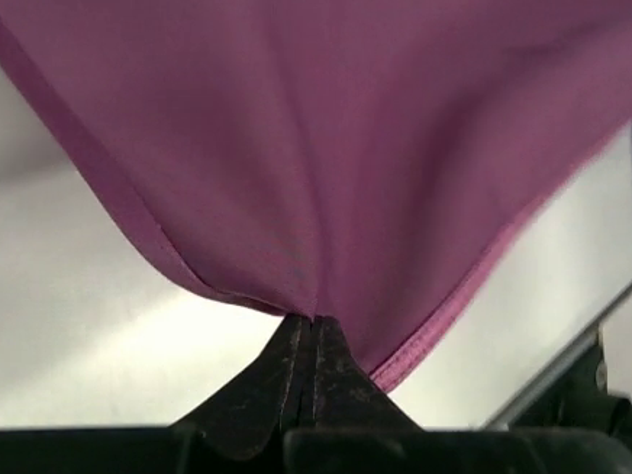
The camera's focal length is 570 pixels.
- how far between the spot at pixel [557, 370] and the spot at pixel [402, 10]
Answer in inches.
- 17.4 inches.
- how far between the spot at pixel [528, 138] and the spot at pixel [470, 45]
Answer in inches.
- 2.2 inches.
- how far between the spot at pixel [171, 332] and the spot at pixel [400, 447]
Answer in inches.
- 11.1 inches.
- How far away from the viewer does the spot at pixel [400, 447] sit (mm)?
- 33 millimeters.
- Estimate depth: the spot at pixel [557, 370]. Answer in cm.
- 57.4 centimeters.
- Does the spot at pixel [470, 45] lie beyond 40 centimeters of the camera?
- No.
